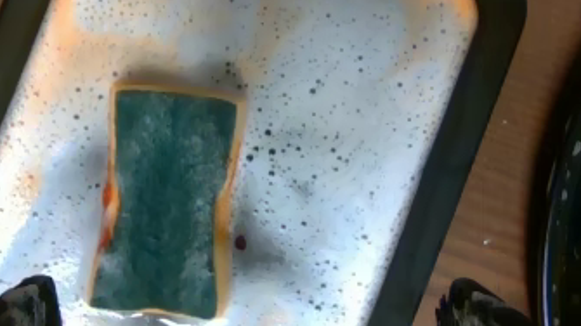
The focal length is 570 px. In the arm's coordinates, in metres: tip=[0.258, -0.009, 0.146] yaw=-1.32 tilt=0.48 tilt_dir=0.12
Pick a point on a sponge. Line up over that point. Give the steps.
Sponge: pixel (169, 198)
Where the gripper would land: (224, 199)
Offset right in the image ≈ -0.022 m
Offset up in the image ≈ 0.000 m
Image right, in the arm's axes = (cos(yaw), sin(yaw)) = (cos(-1.32), sin(-1.32)) = (0.248, -0.969)
Image up, in the arm's axes = (-sin(yaw), cos(yaw)) = (0.969, 0.248)
Move = offset right × image right + offset up × image up = -0.022 × (0.248, -0.969) + 0.000 × (0.969, 0.248) = (-0.005, 0.021) m
Target = tip + move = (0.258, -0.009) + (-0.005, 0.021) = (0.253, 0.012) m
Length of the move = √((-0.005)² + 0.021²) = 0.022 m
Lined up before the move (within 0.02 m)? 0.022 ≥ 0.02, so no
